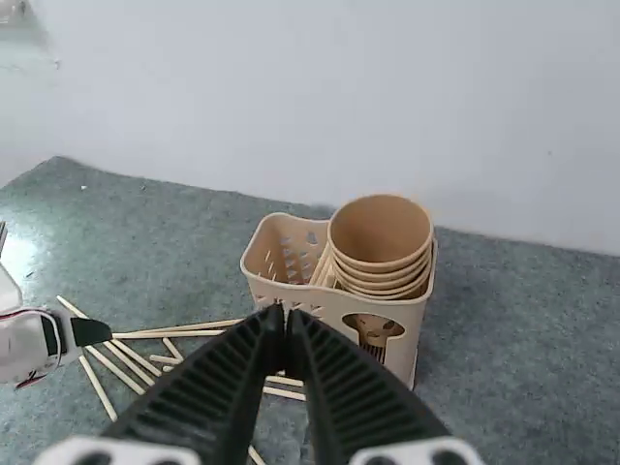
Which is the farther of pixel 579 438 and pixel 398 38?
pixel 398 38

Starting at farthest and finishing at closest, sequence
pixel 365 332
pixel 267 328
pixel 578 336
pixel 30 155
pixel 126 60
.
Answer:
pixel 30 155 > pixel 126 60 > pixel 578 336 > pixel 365 332 > pixel 267 328

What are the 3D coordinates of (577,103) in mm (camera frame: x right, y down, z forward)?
(272, -126, 443)

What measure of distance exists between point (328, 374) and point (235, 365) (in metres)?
0.02

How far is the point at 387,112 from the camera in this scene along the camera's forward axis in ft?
1.66

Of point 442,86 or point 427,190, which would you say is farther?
point 427,190

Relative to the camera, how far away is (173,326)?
496 millimetres

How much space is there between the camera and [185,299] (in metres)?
0.52

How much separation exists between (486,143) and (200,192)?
398mm

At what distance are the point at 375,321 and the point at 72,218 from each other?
0.51 m

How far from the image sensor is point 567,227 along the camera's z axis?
53.7 cm

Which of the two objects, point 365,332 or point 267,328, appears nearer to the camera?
point 267,328

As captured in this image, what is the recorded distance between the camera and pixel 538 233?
55.7cm

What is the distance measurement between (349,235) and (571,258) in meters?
0.28

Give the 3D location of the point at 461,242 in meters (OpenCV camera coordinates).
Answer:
(0.182, 0.017, 0.517)

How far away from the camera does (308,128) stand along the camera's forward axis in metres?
0.55

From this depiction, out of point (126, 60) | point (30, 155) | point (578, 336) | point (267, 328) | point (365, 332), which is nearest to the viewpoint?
point (267, 328)

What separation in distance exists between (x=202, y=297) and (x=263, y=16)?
319 millimetres

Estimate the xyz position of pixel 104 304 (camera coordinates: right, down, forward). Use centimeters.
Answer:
(-24.5, 9.3, 53.5)

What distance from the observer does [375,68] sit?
473 mm

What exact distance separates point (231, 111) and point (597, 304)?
0.47m

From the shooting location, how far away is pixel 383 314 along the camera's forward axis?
1.050 ft

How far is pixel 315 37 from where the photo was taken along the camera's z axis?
467 millimetres
